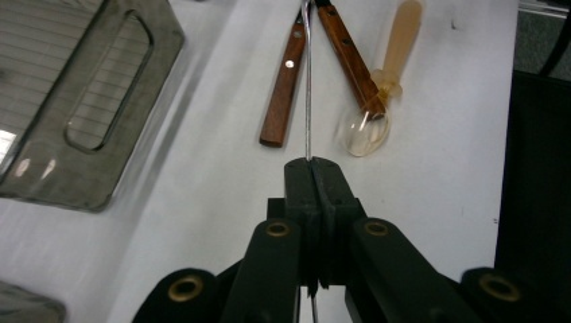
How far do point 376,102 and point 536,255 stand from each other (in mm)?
134

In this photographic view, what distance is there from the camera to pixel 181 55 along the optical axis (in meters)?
0.227

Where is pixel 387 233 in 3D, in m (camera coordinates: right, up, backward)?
(0.025, -0.017, -0.071)

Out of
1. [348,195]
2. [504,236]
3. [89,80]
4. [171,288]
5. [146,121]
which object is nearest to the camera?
[171,288]

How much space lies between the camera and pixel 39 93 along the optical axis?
0.717ft

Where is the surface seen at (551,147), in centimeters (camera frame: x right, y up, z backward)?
(17.9, 1.0, -19.5)

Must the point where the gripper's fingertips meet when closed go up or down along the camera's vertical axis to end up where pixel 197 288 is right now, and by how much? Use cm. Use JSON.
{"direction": "down", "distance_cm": 1.7}

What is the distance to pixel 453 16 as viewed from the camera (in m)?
0.228

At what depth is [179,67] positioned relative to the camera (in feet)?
0.734

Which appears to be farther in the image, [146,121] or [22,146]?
[146,121]

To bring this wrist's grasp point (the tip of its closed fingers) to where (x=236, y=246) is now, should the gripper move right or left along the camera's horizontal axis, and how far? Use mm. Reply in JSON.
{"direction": "left", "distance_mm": 40}

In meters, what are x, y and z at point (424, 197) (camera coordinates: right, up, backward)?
(0.090, -0.023, -0.187)

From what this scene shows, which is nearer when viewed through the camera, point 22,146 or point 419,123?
point 22,146

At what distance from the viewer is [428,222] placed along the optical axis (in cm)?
18.3

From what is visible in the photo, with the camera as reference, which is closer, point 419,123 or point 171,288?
point 171,288

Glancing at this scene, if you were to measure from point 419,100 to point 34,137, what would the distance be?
0.735 ft

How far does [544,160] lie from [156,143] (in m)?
0.263

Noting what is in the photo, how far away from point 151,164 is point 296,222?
15.5 cm

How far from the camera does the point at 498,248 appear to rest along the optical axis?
0.176 m

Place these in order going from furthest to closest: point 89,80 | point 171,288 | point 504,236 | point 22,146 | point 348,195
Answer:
1. point 504,236
2. point 89,80
3. point 22,146
4. point 348,195
5. point 171,288

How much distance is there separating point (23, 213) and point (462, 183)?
0.292m

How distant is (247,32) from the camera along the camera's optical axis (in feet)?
0.758

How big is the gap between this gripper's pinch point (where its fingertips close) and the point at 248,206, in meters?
0.087

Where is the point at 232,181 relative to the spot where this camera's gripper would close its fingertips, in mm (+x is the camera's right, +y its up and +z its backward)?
(-45, -5, -83)

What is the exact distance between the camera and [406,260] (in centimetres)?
6.1

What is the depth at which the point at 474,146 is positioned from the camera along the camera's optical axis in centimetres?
19.6

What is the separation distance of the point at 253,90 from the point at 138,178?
0.333ft
